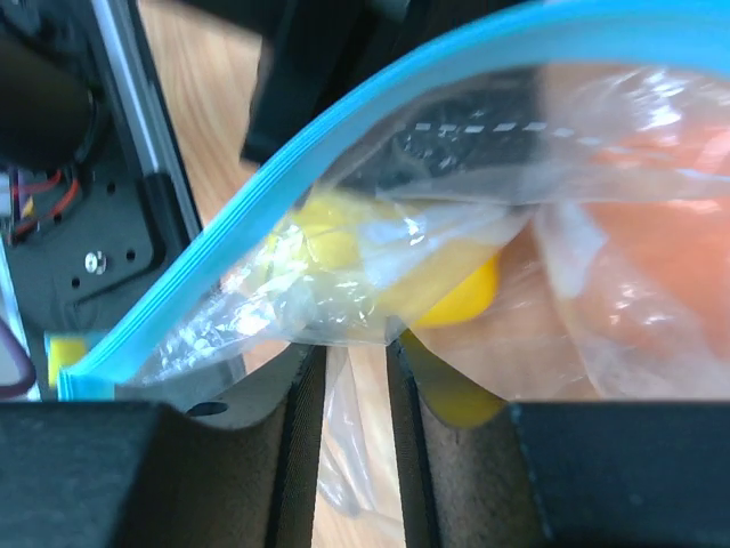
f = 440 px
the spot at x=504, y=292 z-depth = 19.4 centimeters
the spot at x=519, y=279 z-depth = 19.2 centimeters
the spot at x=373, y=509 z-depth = 20.5 centimeters
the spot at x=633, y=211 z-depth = 17.8 centimeters
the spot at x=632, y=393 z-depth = 17.9 centimeters
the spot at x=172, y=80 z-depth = 24.7 centimeters
